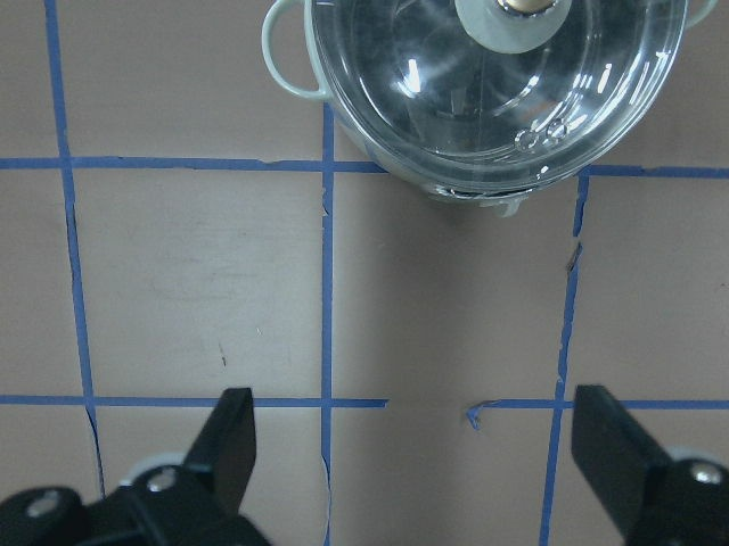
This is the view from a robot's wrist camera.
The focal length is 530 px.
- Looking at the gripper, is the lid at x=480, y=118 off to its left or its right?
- right
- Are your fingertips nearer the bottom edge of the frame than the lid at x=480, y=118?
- yes
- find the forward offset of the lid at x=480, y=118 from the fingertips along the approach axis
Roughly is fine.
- 31 cm
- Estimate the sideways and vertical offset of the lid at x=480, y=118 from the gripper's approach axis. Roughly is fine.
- right by 7 cm, up by 10 cm
